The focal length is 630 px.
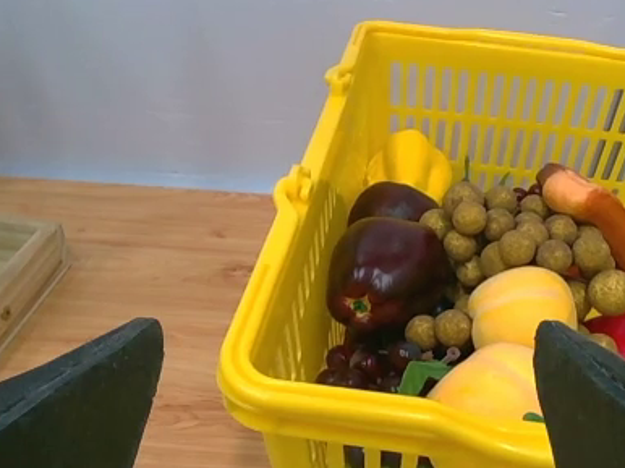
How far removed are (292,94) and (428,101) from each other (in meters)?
0.192

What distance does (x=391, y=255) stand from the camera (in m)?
0.385

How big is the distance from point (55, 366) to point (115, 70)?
685mm

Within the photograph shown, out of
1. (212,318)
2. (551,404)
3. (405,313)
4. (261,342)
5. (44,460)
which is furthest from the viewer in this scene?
(212,318)

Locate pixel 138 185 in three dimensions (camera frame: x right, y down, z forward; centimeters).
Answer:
(-21.3, -5.9, 80.3)

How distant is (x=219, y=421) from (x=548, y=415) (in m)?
0.417

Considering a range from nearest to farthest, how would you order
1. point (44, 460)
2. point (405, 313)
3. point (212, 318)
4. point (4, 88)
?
point (44, 460)
point (405, 313)
point (212, 318)
point (4, 88)

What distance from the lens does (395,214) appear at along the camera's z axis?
1.536ft

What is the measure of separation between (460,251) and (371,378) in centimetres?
10.0

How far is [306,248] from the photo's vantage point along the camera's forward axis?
34.7cm

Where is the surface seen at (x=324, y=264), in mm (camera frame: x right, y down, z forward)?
(8, 20, 403)

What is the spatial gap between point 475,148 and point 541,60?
104 millimetres

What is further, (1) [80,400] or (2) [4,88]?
(2) [4,88]

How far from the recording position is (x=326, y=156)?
1.290 ft

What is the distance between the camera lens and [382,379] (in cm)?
37.2

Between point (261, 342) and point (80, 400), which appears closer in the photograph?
point (80, 400)

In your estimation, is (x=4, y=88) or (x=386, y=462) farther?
(x=4, y=88)

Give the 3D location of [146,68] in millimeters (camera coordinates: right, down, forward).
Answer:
(-186, -186, 738)

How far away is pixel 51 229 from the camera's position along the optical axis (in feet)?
2.082

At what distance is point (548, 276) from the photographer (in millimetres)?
350

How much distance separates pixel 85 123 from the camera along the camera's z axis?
30.89 inches

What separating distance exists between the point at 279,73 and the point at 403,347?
445 mm

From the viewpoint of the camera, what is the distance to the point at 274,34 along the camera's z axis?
70.1cm
